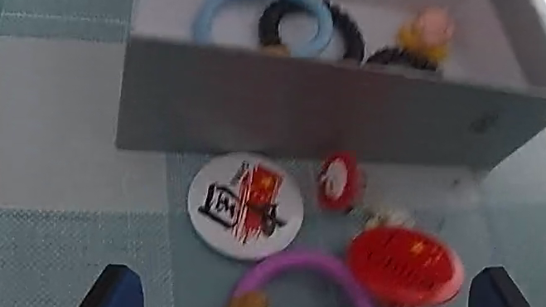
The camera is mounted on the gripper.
Input: Give me the width of the white badge seen at (245,207), please. In metres, please. Roughly is fine. Answer in a sentence.
Output: The estimated width of the white badge seen at (245,207) is 0.04 m.
Input: what's the real distance the grey box seen at (190,98) to the red round badge marked China seen at (411,270)
In metres, please. Roughly is fine. Answer in a sentence.
Output: Taking depth into account, the grey box seen at (190,98) and the red round badge marked China seen at (411,270) are 0.09 m apart.
